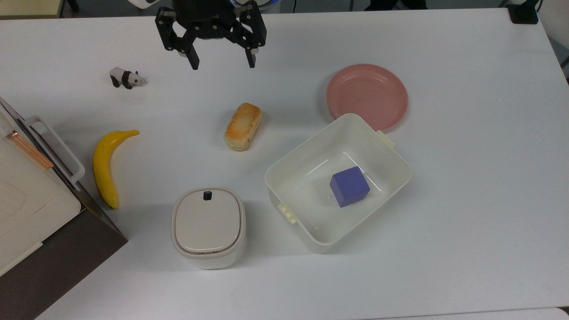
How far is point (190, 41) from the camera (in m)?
0.568
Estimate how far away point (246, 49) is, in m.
0.587
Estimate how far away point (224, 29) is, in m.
0.547
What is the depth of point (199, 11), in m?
0.496
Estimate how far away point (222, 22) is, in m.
0.541
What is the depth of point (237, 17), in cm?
54.0
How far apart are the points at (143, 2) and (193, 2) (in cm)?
6.6
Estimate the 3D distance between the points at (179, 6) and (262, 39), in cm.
12.5
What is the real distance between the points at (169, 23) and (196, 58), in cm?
8.0
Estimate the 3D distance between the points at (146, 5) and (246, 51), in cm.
17.4
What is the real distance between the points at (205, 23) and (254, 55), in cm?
8.8
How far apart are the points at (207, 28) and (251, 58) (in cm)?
8.1
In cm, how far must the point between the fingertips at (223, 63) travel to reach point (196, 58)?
4.4
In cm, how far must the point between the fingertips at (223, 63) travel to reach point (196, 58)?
4.5
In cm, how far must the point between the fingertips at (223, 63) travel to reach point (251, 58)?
5.3
